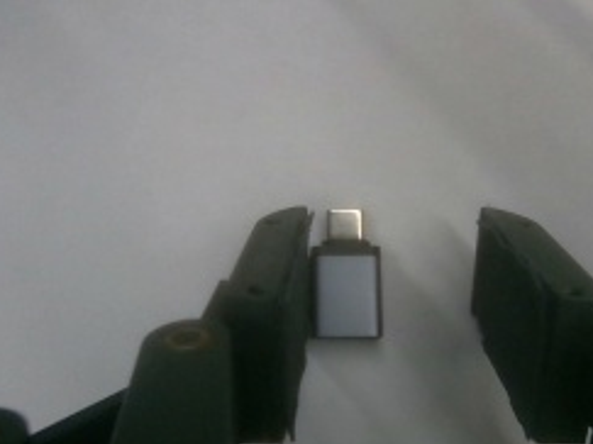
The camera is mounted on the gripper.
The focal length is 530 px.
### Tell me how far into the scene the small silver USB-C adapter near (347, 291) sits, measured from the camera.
105 millimetres

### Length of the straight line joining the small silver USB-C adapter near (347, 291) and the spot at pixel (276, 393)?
38 millimetres

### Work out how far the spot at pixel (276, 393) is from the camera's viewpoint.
71 millimetres

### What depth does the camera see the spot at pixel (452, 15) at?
125 millimetres

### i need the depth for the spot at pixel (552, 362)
68 millimetres

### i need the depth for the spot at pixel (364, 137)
119 millimetres

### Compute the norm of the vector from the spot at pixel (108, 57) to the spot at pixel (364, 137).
64 millimetres

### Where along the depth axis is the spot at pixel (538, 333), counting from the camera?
70 millimetres

